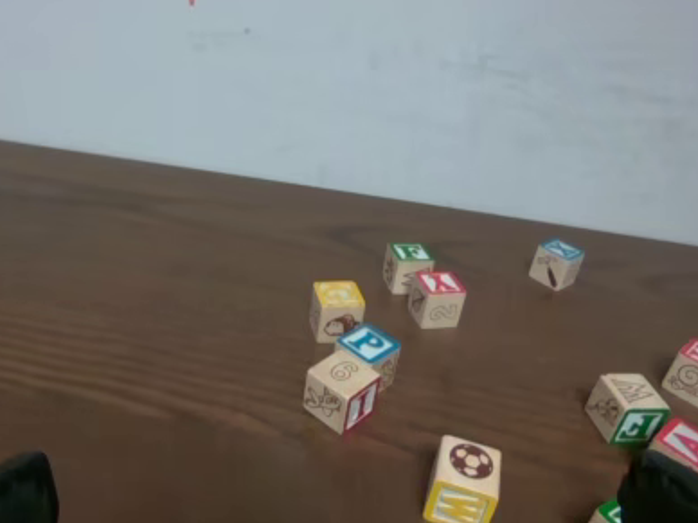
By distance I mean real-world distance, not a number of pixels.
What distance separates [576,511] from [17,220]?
1.526 ft

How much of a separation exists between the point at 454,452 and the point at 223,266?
0.250m

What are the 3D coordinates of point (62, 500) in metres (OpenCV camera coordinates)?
(-0.133, 0.111, 0.263)

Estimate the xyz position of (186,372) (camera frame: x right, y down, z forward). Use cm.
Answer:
(-9.9, 6.8, 35.0)

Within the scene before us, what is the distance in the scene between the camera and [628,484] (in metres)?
0.089

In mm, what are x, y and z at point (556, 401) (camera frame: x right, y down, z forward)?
(133, 90, 375)

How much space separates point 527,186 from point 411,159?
0.124 metres

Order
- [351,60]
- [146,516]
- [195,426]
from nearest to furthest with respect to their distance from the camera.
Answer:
1. [146,516]
2. [195,426]
3. [351,60]

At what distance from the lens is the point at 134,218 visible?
0.512 m

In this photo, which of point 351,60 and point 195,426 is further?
point 351,60

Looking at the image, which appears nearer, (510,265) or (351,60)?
(510,265)

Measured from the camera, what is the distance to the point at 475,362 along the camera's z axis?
1.308 feet

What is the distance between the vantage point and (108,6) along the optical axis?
55.6 centimetres

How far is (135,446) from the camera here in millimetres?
296

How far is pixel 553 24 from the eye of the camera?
1.755 feet

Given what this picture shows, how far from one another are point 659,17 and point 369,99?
0.872 feet

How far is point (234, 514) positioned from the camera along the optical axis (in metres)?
0.270

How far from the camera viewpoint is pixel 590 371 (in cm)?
40.7

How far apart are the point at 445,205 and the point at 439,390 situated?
0.298 m

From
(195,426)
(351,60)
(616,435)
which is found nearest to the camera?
(195,426)

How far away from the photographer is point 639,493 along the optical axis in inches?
3.38

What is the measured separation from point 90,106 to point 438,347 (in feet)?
1.457

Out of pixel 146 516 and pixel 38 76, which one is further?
pixel 38 76
